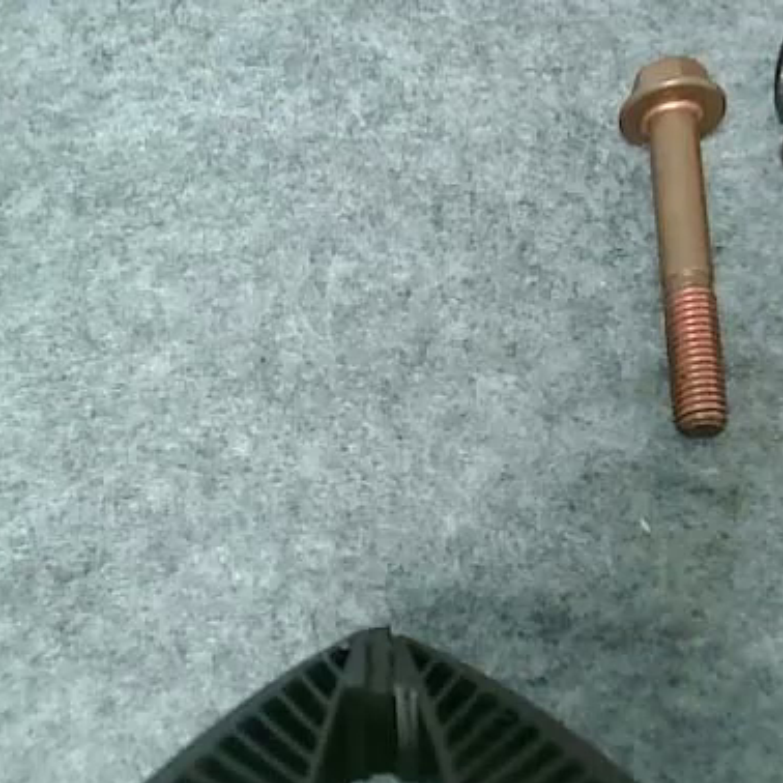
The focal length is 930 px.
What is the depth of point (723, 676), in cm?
15.9
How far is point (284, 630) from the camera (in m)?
0.164
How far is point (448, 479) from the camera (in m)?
0.172
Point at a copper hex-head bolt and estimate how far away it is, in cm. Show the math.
Pixel: (674, 104)
Endpoints: (671, 58), (674, 417)
Span in pixels = √((674 − 671)² + (417 − 58)²) = 359 px
Physical span ≈ 7.1 cm
Depth = focal length × physical span / span in pixels = 930 × 7.1 / 359 = 18.4 cm
